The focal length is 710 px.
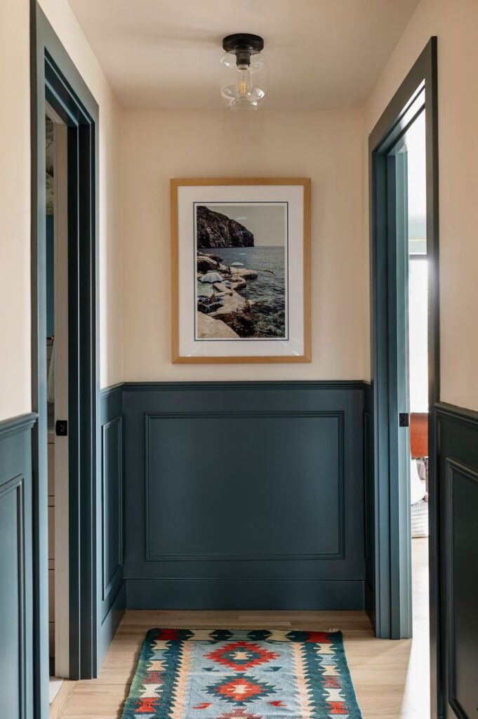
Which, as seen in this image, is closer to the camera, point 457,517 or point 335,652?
point 457,517

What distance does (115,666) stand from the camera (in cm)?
289

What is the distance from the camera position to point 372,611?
3279 millimetres

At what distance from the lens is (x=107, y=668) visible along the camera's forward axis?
288 cm

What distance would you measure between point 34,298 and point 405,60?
1634mm

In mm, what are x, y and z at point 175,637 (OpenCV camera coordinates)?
(-281, 1236, 3133)

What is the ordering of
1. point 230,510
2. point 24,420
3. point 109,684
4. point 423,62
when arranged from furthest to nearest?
1. point 230,510
2. point 109,684
3. point 423,62
4. point 24,420

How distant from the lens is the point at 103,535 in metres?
3.01

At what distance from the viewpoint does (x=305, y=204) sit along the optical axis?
3.48 meters

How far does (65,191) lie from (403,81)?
135cm

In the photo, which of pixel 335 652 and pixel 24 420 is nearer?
pixel 24 420

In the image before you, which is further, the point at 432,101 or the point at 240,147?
the point at 240,147

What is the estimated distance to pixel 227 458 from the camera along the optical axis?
3494 mm

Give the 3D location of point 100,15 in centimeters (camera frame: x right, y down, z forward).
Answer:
(-49, -122, 251)

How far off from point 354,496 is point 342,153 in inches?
67.1

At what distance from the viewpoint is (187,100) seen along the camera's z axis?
336cm

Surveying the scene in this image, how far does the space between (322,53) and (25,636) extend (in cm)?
236

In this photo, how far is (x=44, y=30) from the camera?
2076 mm

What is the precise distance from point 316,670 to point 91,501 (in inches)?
44.3

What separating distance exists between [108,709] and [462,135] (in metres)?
2.25

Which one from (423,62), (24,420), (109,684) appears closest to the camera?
(24,420)

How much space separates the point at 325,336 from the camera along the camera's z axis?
11.5 feet

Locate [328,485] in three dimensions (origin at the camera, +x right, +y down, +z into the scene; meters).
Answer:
(0.44, 0.63, 3.50)
